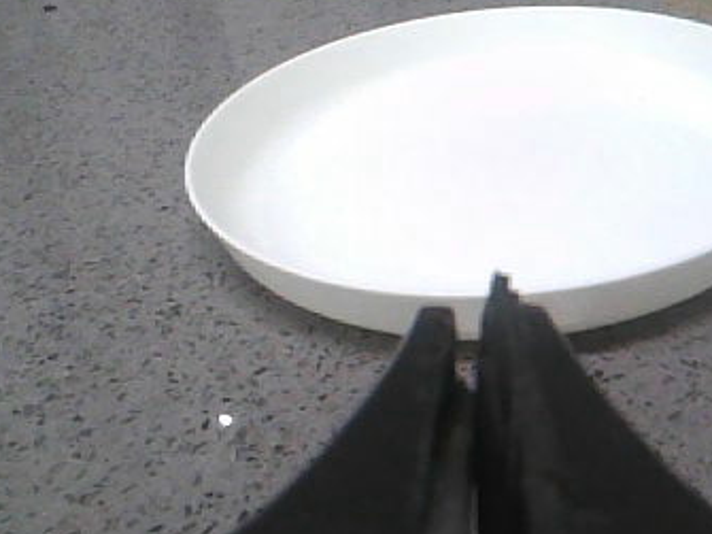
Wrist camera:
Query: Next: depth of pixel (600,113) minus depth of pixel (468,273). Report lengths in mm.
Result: 69
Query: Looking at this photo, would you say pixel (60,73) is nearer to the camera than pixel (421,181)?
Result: Nope
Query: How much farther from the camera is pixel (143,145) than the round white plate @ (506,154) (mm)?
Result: 50
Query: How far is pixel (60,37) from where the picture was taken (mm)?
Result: 486
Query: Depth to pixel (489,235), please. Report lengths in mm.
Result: 283
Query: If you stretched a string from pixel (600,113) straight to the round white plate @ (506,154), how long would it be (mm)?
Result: 39
